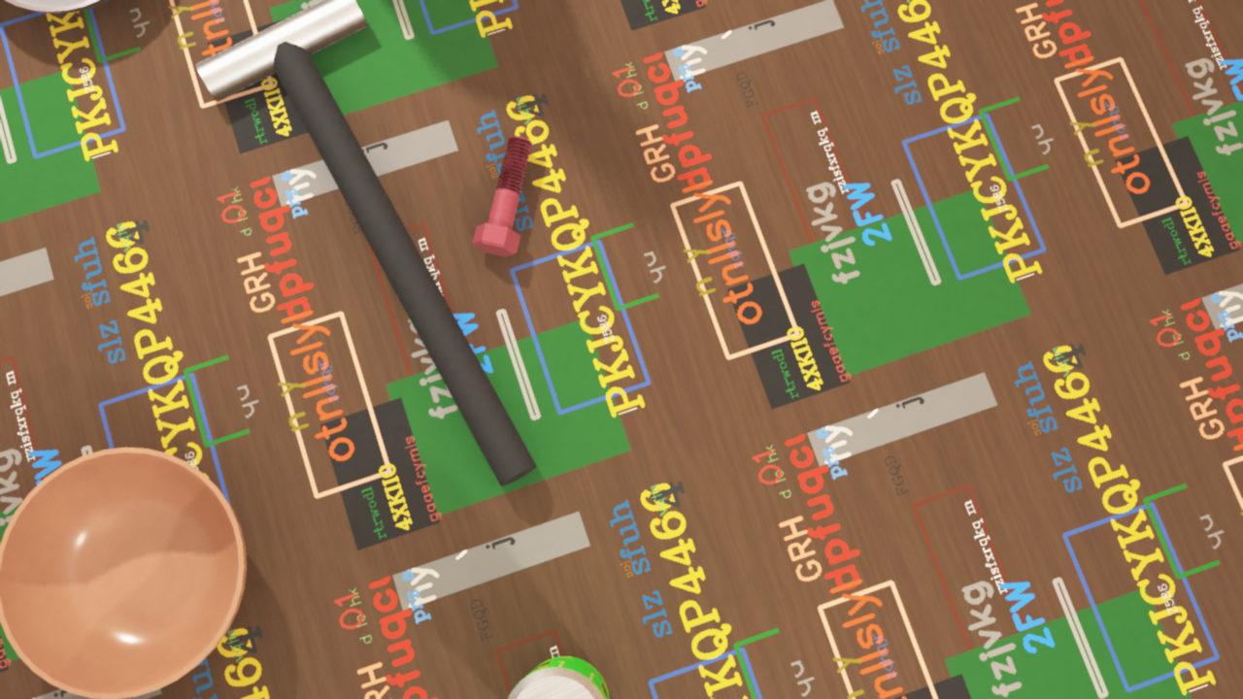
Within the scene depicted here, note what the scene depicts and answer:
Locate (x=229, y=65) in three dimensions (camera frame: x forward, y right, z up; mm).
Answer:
(792, -251, 182)

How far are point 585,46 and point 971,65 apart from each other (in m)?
0.258

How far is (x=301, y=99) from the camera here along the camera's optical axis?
2.594 feet

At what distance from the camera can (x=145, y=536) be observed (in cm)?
75.4

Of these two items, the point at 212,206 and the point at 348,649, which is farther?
the point at 212,206

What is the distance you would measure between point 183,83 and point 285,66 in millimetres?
78

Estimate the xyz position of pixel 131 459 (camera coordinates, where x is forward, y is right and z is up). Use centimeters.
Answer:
(72.7, -28.9, -6.5)

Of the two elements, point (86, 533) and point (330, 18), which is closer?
point (86, 533)

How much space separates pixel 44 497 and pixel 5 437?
77 millimetres

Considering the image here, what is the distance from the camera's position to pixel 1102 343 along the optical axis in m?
0.787

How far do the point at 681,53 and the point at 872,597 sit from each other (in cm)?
37.4

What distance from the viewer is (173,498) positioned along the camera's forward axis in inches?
29.58

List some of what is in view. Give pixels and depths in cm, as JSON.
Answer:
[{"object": "bolt", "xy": [505, 202], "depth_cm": 78.2}, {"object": "hammer", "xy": [372, 210], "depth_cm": 77.5}]

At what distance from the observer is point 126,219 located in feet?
2.620

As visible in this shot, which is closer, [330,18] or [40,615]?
[40,615]

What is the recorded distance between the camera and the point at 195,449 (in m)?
0.769

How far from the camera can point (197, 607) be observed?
2.444 feet

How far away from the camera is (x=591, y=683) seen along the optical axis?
2.023 ft
